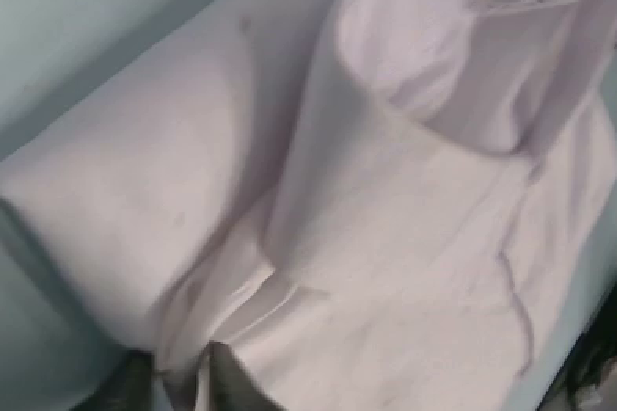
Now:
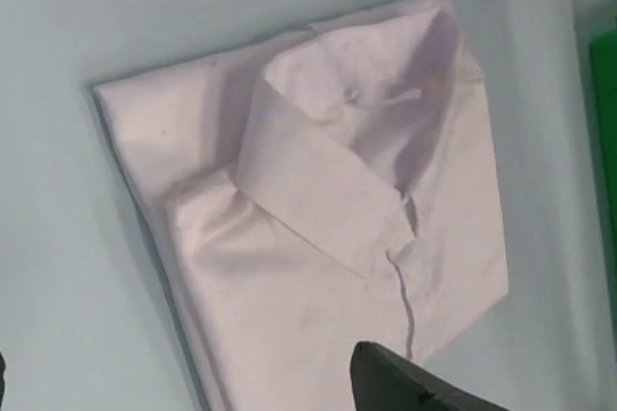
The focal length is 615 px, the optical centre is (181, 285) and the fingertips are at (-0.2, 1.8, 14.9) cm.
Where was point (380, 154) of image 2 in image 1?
[496, 110]
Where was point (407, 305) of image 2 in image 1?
[517, 300]
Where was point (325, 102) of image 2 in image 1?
[438, 30]
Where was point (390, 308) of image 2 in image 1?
[497, 315]
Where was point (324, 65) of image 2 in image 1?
out of view
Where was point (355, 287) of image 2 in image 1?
[451, 317]
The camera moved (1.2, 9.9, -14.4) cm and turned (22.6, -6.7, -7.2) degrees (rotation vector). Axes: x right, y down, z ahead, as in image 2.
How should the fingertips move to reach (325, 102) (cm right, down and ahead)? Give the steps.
Same point in image 1: (438, 30)
Lens distortion: small
With the camera's turn undone = (438, 30) rotated by (-22.6, 6.7, 7.2) degrees = (521, 316)
Shift in y = 316 - 102 = 214 px
Pixels from centre = 316 - 285 = 31 px
Depth = (focal length * move down - pixels from centre * move ahead) / shift = (615 * 9.9 - 31 * (-14.4)) / 214 = (6088.5 - (-446.4)) / 214 = 6534.9 / 214 = 30.5 cm
Right of the camera = (x - centre x) * depth / focal length = (325 - 181) * 30.5 / 615 = 7.1 cm
Down from the camera = (y - centre y) * depth / focal length = (102 - 285) * 30.5 / 615 = -9.1 cm
Offset = (right, down, depth) - fingertips = (7.1, -9.1, 30.5) - (-0.2, 1.8, 14.9) = (7.3, -10.9, 15.6) cm
Would the fingertips close on that exact spot? no
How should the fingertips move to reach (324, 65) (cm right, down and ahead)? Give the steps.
Same point in image 1: out of view, so can't triangulate
Depth ≈ 30.8 cm
Right of the camera = (x - centre x) * depth / focal length = (324 - 181) * 30.8 / 615 = 7.2 cm
Down from the camera = (y - centre y) * depth / focal length = (65 - 285) * 30.8 / 615 = -11.0 cm
Offset = (right, down, depth) - fingertips = (7.2, -11.0, 30.8) - (-0.2, 1.8, 14.9) = (7.4, -12.8, 15.9) cm
Would the fingertips close on that exact spot? no
